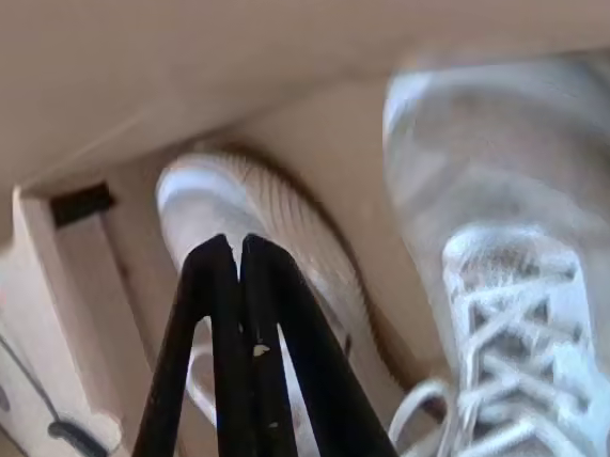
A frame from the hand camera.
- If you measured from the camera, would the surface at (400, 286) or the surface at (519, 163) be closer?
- the surface at (519, 163)
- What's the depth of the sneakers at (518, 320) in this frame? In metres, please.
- 0.244 m
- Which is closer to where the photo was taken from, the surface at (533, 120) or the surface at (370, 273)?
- the surface at (533, 120)
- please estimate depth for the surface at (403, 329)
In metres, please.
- 0.340 m
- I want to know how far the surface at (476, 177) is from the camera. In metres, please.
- 0.254 m
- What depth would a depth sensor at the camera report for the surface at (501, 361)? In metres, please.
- 0.245 m
